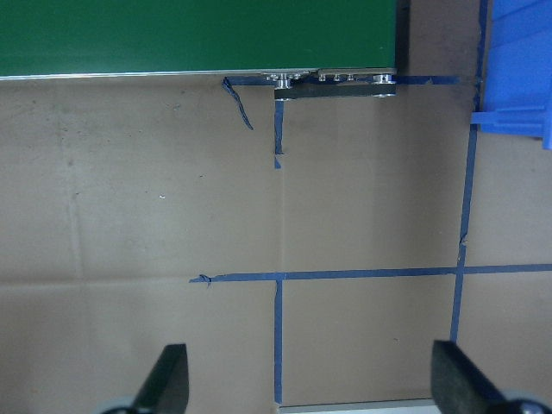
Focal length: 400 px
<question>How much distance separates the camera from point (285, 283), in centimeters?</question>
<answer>52.0 cm.</answer>
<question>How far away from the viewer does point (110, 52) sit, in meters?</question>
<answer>0.382 m.</answer>
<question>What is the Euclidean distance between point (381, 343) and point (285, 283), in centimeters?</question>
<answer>15.9 cm.</answer>
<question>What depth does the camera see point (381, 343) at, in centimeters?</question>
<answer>54.6 cm.</answer>
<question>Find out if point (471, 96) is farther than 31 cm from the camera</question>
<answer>Yes.</answer>
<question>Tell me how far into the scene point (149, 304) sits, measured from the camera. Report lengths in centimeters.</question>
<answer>51.5 cm.</answer>
